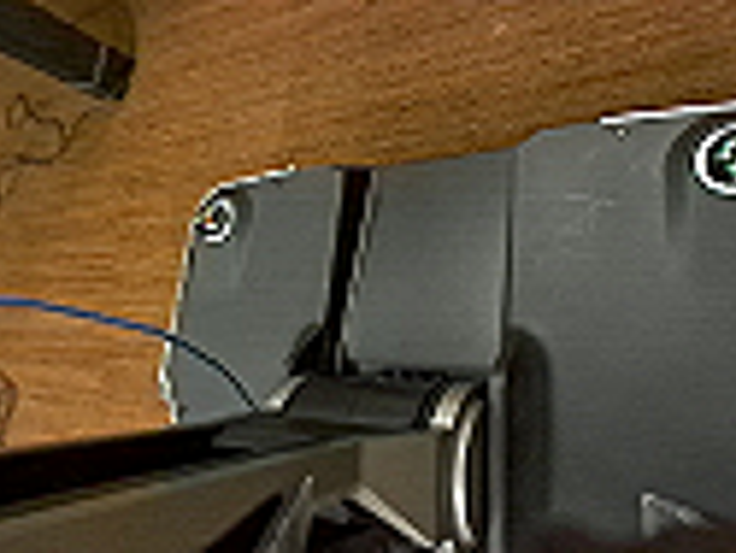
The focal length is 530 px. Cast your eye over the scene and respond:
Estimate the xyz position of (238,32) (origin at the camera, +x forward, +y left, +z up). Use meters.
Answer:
(0.958, 0.227, 0.433)

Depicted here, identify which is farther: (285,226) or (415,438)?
(285,226)

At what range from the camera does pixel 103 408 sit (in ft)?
3.711

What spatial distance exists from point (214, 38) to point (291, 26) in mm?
180

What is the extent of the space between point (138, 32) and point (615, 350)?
120.9cm

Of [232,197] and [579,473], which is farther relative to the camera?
[232,197]

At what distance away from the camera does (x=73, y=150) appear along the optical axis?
1.283 m

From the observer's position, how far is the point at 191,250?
2.241 feet

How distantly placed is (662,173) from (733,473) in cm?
23.1

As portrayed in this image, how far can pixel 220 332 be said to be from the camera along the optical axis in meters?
0.627

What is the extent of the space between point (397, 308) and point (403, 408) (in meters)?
0.172

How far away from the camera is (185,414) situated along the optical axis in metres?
0.624

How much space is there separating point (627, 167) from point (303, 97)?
0.587m

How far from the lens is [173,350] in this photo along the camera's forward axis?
2.157 feet

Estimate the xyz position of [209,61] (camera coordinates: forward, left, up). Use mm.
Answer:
(1053, 305, 417)

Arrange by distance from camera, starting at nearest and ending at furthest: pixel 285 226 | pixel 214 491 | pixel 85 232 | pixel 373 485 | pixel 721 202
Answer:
pixel 214 491 → pixel 373 485 → pixel 721 202 → pixel 285 226 → pixel 85 232

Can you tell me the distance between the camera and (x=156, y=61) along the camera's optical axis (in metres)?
1.175

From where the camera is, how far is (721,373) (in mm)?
369

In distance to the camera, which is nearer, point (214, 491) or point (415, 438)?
point (214, 491)

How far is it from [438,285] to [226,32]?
0.710m

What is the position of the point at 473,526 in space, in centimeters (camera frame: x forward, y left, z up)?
(35.8, -7.3, -17.1)

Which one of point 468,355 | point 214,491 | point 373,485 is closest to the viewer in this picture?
point 214,491

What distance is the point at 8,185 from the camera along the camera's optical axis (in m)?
1.404
